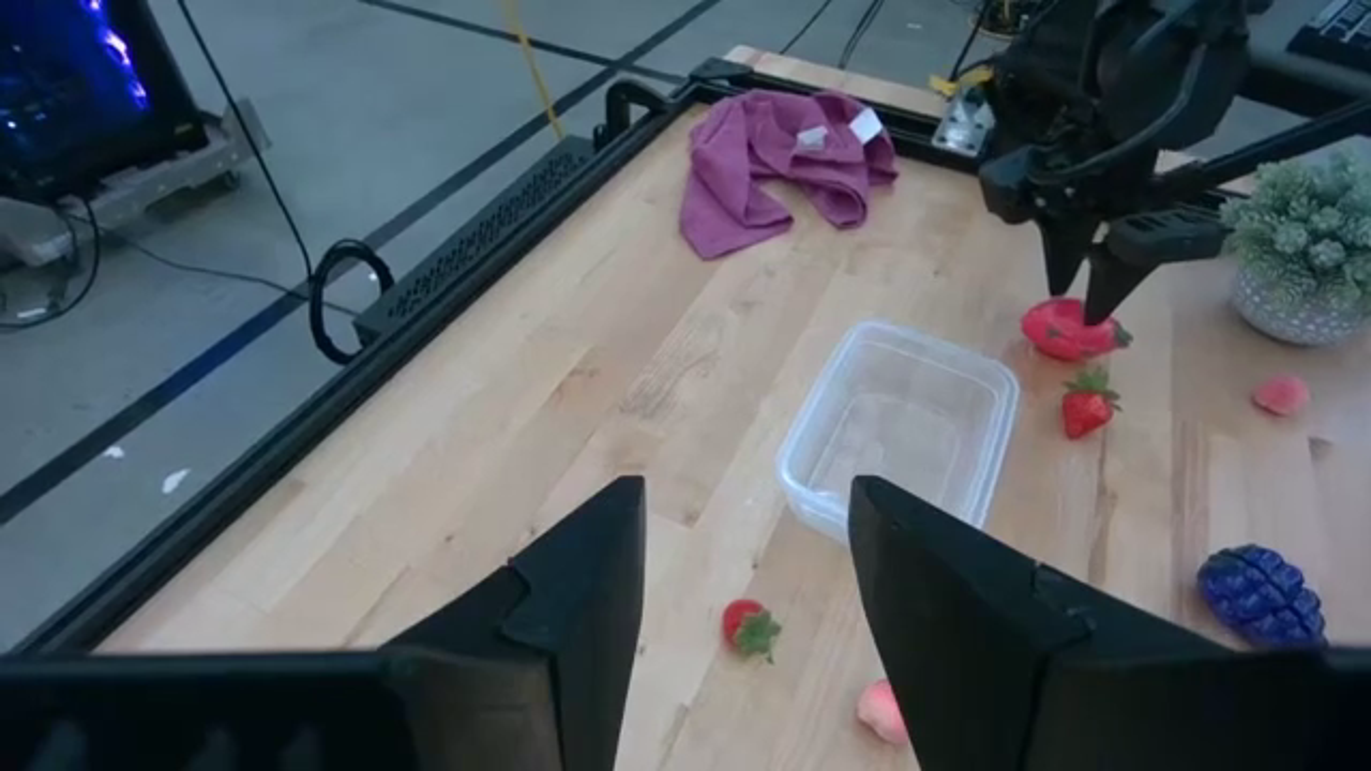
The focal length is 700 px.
Question: To stack the strawberry at x=750, y=624 on top of the red fruit at x=1059, y=333, which way across the picture must the strawberry at x=750, y=624 be moved, right or left?
A. right
B. left
Answer: A

Question: If a hook dragged the red fruit at x=1059, y=333 horizontally until it reached the nearer side edge of the picture, would it move left or right?
A. right
B. left
Answer: A

